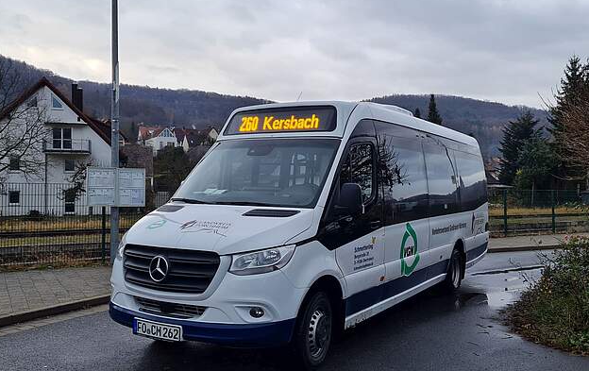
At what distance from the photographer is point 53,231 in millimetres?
12966

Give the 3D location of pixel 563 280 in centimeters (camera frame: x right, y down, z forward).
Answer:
(374, 132, 792)

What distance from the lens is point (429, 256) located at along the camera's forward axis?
27.7 ft

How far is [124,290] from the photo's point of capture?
553 centimetres

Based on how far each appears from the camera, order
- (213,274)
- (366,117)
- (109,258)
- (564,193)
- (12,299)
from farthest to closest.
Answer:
1. (564,193)
2. (109,258)
3. (12,299)
4. (366,117)
5. (213,274)

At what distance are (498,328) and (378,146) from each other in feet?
9.69

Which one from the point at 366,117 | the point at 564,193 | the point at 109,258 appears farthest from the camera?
the point at 564,193

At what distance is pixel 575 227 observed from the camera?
71.3ft

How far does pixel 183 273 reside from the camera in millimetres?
5098

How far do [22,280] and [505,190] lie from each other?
19087mm

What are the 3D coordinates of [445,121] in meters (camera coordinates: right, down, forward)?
(20.99, -8.95, 79.50)

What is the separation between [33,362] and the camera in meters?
5.84

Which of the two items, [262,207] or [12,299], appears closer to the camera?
[262,207]

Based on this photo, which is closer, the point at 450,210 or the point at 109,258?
the point at 450,210

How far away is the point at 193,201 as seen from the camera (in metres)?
6.13

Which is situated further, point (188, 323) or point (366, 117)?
point (366, 117)

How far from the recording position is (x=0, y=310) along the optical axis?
7.86 meters

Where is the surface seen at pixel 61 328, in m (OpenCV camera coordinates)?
(-3.00, 1.84, 7.38)

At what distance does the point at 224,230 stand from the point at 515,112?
74.7 metres

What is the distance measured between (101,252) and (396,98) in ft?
187

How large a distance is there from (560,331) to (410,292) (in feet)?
6.21

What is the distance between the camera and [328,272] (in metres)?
5.58

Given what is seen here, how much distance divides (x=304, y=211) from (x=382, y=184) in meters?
1.78
